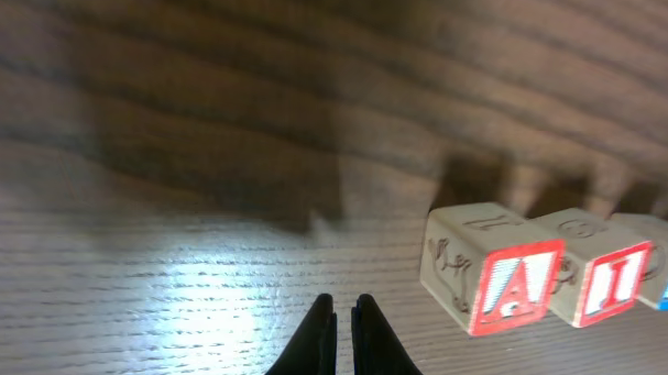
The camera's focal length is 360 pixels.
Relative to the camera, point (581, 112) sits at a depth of 0.131 m.
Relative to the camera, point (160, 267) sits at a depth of 0.100 m.
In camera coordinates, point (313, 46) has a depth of 0.093 m.
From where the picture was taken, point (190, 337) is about 0.110 m away.
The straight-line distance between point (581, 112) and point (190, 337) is 0.157 m.
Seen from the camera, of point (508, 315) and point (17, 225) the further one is point (508, 315).
